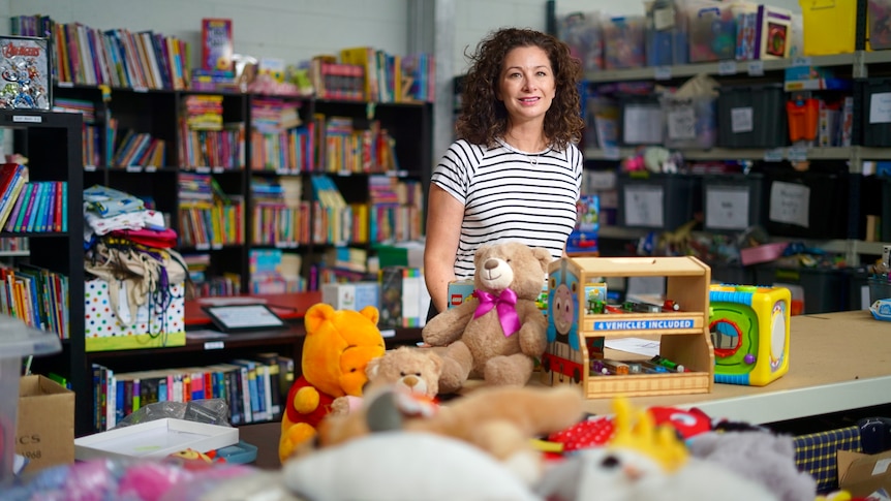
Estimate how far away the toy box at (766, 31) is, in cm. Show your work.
Opposite edges: (760, 4), (760, 60)
Physical size ~ 28.9 cm
Size in the image = 60 - 4 = 56 px
Focal length ~ 1020 px
Depth = focal length * physical size / size in the image = 1020 * 28.9 / 56 = 526.4 cm
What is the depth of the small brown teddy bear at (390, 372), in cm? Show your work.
Opposite edges: (333, 401), (439, 384)
Physical size ~ 18.2 cm
Size in the image = sqrt((439 - 333)**2 + (401 - 384)**2) = 107 px
Depth = focal length * physical size / size in the image = 1020 * 18.2 / 107 = 173.5 cm
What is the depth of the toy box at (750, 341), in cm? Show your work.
Opposite edges: (749, 285), (749, 385)
Physical size ~ 19.4 cm
Size in the image = 385 - 285 = 100 px
Depth = focal length * physical size / size in the image = 1020 * 19.4 / 100 = 197.9 cm
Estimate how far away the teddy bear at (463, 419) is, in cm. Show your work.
Opposite edges: (320, 426), (573, 424)
Physical size ~ 27.8 cm
Size in the image = sqrt((573 - 320)**2 + (426 - 424)**2) = 253 px
Depth = focal length * physical size / size in the image = 1020 * 27.8 / 253 = 112.1 cm
